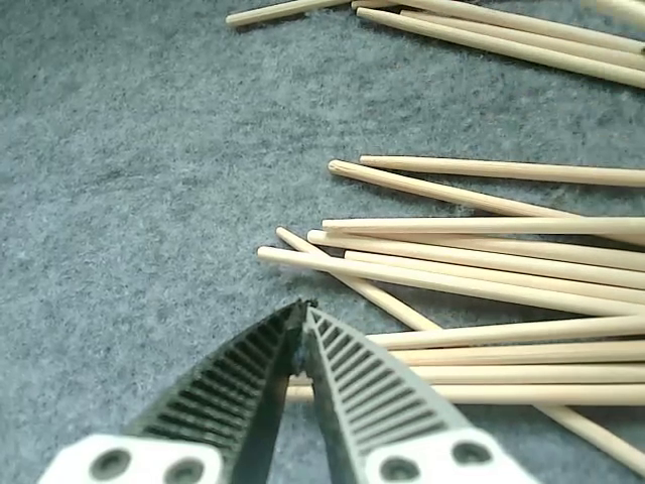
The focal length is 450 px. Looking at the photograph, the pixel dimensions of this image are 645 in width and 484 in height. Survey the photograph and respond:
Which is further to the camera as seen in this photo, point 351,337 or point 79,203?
point 79,203

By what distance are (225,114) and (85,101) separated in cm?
8.7

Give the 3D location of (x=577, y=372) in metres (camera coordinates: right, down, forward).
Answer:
(0.076, 0.039, 0.135)

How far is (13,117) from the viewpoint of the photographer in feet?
0.836

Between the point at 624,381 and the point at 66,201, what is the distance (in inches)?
9.42

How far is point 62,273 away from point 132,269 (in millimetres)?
37

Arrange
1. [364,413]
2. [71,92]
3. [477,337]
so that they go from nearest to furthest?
[364,413]
[477,337]
[71,92]

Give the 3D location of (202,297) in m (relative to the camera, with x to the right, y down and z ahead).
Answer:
(-0.049, 0.023, 0.186)

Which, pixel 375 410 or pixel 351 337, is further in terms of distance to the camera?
pixel 351 337

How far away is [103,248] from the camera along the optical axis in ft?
0.681

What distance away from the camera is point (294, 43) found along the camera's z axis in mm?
218

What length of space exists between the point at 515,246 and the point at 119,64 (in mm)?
220

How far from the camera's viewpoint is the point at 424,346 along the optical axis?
0.150 metres

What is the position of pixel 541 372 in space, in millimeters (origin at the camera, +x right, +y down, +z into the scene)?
(66, 40, 138)

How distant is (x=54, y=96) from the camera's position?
0.251 meters

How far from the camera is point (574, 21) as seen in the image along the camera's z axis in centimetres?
18.3

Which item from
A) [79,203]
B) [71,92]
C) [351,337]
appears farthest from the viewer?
[71,92]

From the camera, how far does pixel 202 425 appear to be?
8.4 centimetres

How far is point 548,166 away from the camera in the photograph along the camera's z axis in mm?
162

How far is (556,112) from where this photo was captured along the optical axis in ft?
0.564

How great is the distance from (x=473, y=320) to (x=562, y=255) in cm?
3.6

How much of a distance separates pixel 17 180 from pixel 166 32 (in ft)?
0.361

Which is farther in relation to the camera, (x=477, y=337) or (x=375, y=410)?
(x=477, y=337)
